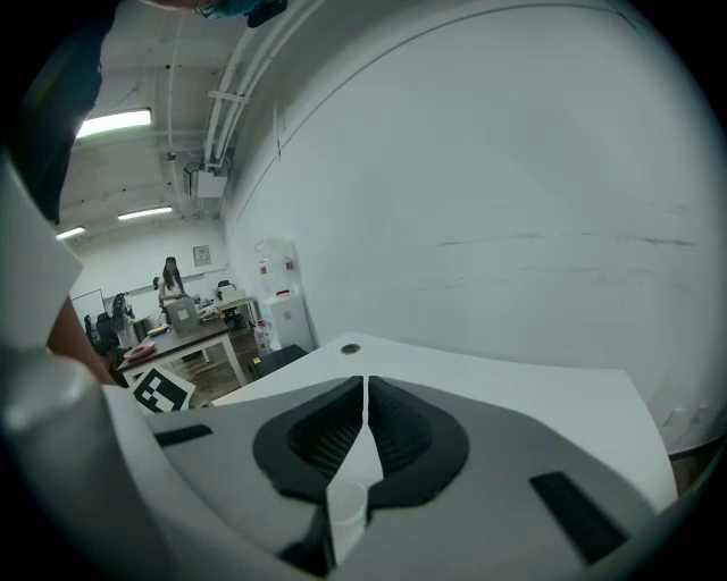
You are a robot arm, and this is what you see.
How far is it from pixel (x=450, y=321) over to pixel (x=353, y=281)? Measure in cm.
About 53.4 centimetres
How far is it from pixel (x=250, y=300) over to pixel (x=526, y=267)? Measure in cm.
About 304.1 centimetres
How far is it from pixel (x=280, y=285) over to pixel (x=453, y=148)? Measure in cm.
About 136.9 centimetres
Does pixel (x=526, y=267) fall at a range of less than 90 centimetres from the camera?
Yes
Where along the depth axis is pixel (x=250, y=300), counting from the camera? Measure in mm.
About 2392 millimetres
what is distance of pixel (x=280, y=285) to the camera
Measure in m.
About 1.286 metres
